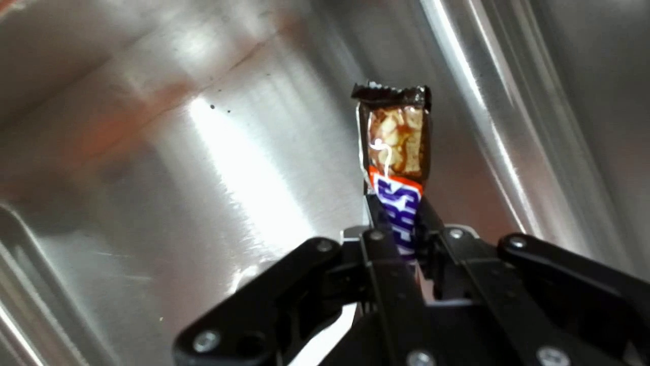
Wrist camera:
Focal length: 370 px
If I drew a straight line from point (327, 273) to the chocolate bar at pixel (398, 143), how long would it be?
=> ~6 cm
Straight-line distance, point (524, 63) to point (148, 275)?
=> ~27 cm
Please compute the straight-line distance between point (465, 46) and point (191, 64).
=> ~15 cm
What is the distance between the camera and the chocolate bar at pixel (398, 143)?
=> ~14 cm
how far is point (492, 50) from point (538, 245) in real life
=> ~10 cm
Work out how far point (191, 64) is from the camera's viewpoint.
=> ~22 cm
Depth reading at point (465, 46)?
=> ~19 cm
